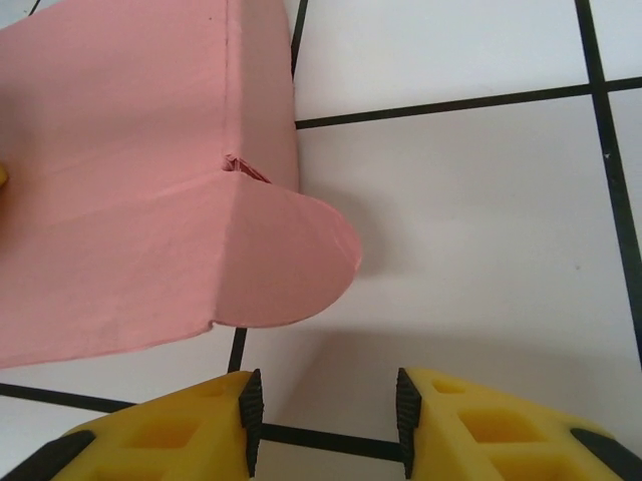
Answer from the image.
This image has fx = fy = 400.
Does the spot at pixel (286,177) fall at a range of less than 50 mm from the camera?
(A) Yes (B) No
(B) No
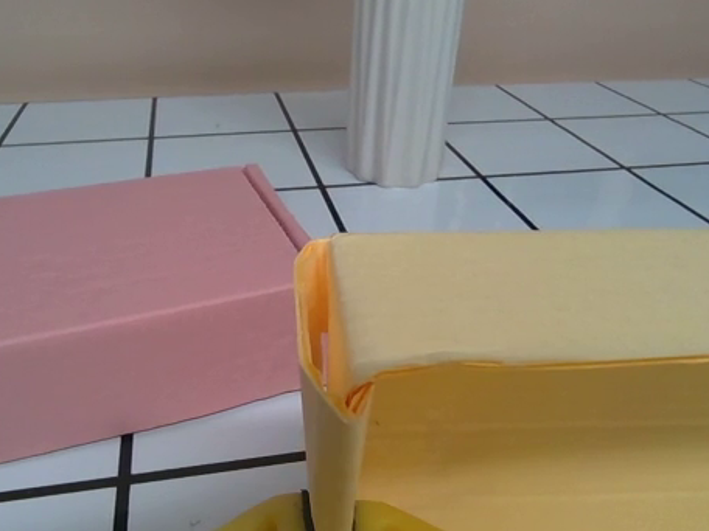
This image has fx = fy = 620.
Does the spot at pixel (131,75) fall at a range of less than 300 mm from the camera?
(A) No (B) Yes
(A) No
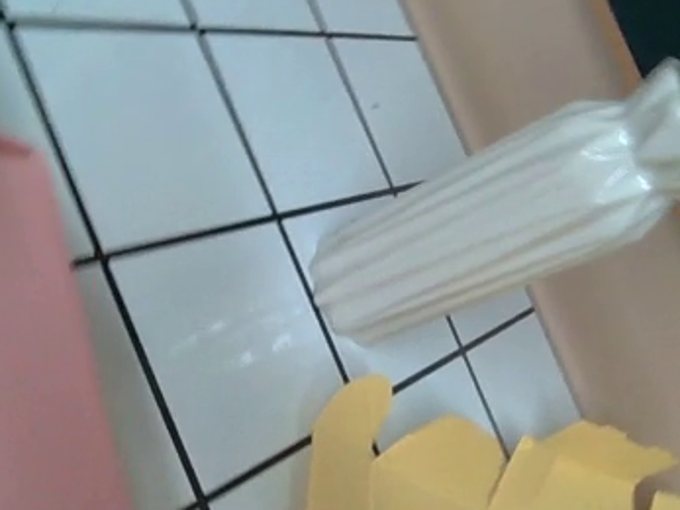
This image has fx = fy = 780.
Does the spot at pixel (10,377) fall at a range of less than 300 mm from the camera?
(A) No (B) Yes
(B) Yes
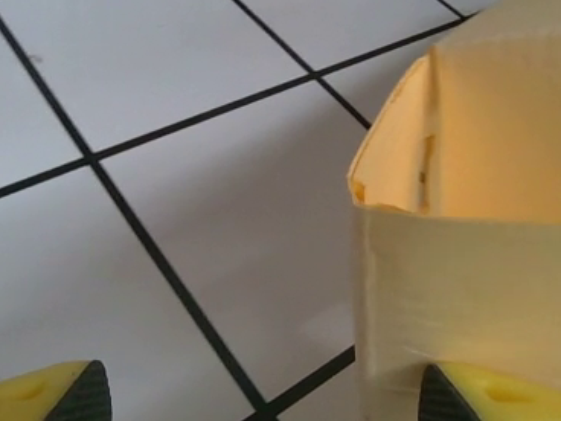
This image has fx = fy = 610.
Does the spot at pixel (70,66) fall at a range of less than 300 mm from the camera?
(A) No (B) Yes
(B) Yes
